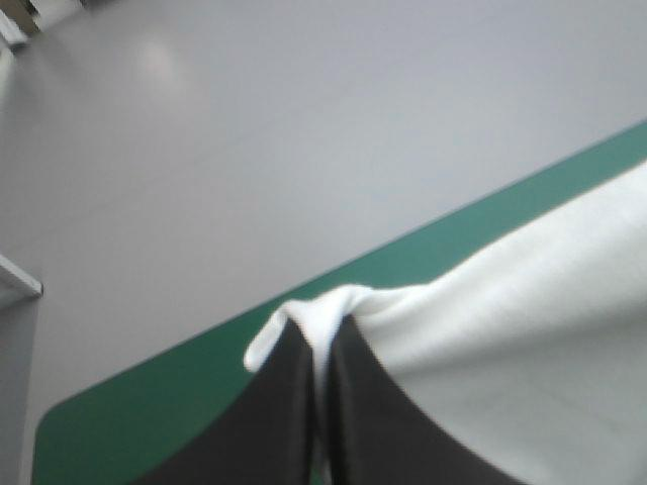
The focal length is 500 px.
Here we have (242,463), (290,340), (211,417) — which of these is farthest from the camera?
(211,417)

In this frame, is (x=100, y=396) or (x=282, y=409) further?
(x=100, y=396)

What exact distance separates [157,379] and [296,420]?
0.628m

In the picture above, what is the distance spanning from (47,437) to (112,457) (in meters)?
0.116

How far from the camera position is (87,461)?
1.959 ft

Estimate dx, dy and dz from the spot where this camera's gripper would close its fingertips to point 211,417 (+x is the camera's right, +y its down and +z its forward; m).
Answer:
(-0.126, 0.200, 0.461)

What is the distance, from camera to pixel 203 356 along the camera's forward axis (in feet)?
2.113

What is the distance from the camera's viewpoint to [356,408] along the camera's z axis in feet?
0.253

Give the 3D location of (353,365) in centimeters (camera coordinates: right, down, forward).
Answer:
(0.6, 2.7, 9.1)

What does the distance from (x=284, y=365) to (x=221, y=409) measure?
54.1 cm

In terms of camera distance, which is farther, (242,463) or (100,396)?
(100,396)

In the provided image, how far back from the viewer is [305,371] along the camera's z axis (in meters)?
0.092

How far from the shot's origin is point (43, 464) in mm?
615

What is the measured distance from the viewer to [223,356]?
24.95 inches

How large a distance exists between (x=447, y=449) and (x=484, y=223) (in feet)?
1.984

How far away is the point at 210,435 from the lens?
7.1 centimetres

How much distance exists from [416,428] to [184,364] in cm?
62.4

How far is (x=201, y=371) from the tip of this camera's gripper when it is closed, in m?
0.555

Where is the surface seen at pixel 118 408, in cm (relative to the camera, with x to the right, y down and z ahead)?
(-25.1, 24.0, 63.2)

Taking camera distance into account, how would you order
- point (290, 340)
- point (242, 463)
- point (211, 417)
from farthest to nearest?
point (211, 417) → point (290, 340) → point (242, 463)

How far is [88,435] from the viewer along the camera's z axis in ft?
2.036

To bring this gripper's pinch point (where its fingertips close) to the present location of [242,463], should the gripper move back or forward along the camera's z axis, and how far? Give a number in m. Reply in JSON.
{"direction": "back", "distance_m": 0.058}

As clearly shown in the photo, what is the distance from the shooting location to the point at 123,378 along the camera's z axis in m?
0.662

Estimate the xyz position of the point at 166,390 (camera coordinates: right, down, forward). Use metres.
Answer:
(-0.191, 0.216, 0.628)

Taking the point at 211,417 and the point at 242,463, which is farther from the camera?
the point at 211,417

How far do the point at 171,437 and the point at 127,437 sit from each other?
0.061 meters
